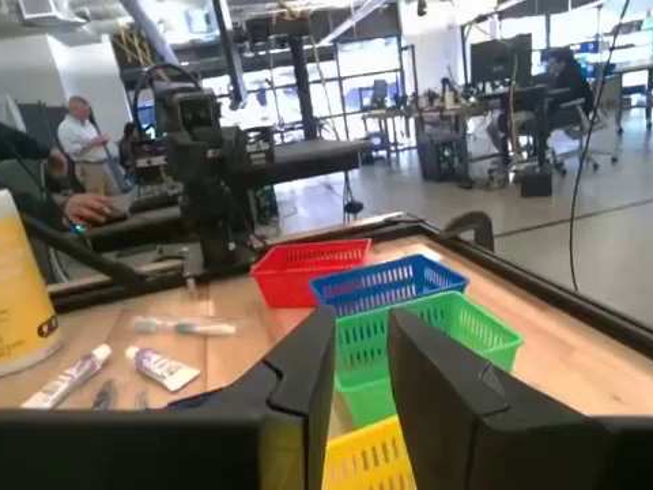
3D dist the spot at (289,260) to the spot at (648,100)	579.6 cm
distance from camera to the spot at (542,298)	51.0 cm
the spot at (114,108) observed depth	436.6 cm
